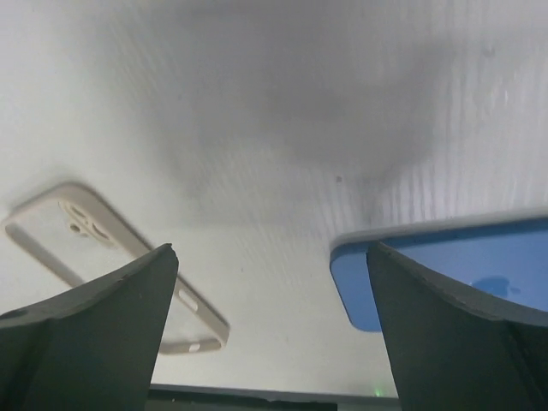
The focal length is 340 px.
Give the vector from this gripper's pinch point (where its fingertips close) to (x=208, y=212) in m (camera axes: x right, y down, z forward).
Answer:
(-0.032, -0.016, 0.021)

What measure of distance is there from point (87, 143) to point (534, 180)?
191 mm

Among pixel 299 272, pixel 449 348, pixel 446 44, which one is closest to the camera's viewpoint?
pixel 449 348

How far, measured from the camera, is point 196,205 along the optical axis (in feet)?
0.55

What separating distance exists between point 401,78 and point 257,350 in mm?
216

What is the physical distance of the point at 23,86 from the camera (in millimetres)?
141

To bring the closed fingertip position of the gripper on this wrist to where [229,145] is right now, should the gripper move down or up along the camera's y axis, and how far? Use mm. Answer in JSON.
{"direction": "up", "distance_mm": 45}

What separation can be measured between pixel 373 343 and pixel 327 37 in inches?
7.45

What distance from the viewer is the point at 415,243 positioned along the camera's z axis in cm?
15.4

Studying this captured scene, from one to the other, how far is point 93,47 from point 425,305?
0.475 ft

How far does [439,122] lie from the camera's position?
0.12m

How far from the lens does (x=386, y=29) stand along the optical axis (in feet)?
0.34

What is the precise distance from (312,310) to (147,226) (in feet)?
0.36

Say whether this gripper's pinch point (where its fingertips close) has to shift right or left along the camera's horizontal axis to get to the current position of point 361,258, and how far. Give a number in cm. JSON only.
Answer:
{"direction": "right", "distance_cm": 4.4}

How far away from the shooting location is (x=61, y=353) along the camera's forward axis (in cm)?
6.9

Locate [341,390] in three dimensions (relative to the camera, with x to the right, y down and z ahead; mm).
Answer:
(55, 149, 274)

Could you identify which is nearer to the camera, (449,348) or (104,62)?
(449,348)

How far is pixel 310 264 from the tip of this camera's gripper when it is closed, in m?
0.04

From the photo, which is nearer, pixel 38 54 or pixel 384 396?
pixel 38 54

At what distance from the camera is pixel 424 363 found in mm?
94

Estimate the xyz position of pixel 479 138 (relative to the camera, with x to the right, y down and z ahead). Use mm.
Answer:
(74, -26, 121)

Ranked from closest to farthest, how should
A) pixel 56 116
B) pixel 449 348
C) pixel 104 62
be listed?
pixel 449 348
pixel 104 62
pixel 56 116

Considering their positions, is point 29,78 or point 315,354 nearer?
point 29,78

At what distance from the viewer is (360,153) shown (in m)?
0.13

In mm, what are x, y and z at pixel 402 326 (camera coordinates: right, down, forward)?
(42, 38, 109)

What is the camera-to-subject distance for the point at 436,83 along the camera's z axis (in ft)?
0.37

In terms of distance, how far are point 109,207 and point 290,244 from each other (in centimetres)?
10.1
